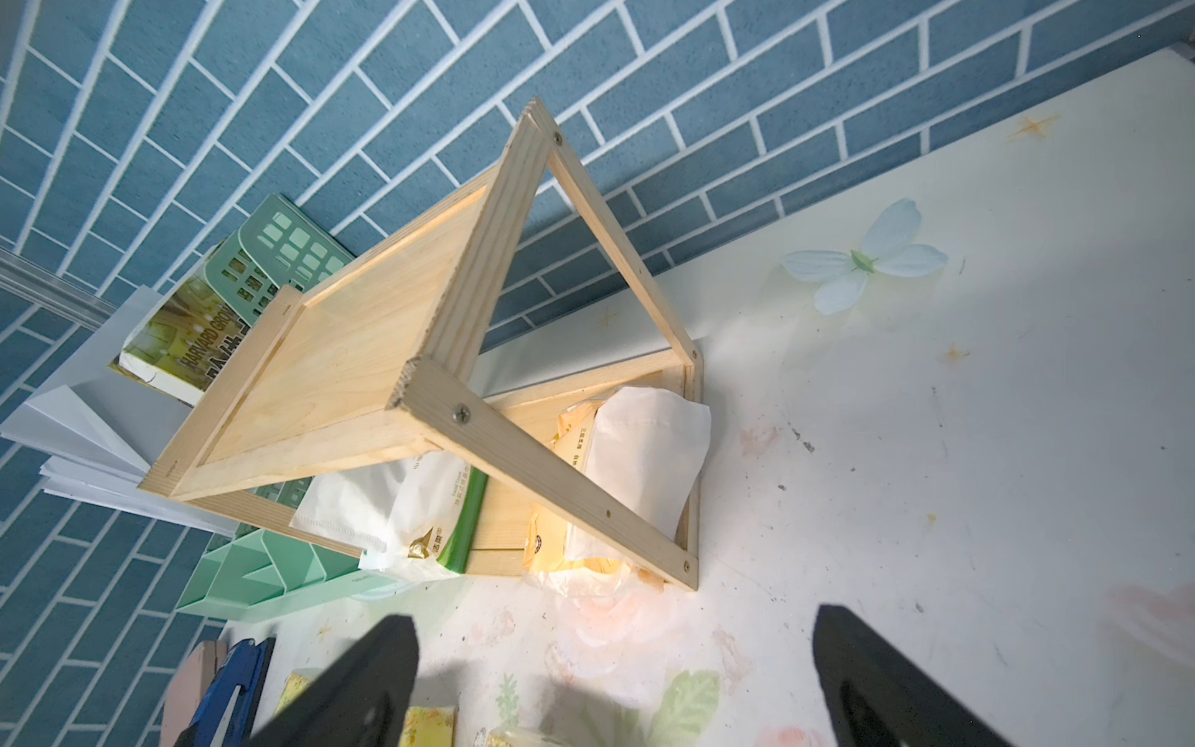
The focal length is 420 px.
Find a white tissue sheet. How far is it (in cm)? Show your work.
Position in the image: (649, 444)
Opposite edges: (593, 432), (698, 475)
Span in pixels = sqrt((698 - 593)**2 + (475 - 432)**2) = 113 px
Physical span ~ 8.0 cm
Depth = focal length * physical span / span in pixels = 420 * 8.0 / 113 = 29.7 cm
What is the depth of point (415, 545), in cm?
35.0
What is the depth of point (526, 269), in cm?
53.4
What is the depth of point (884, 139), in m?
0.379
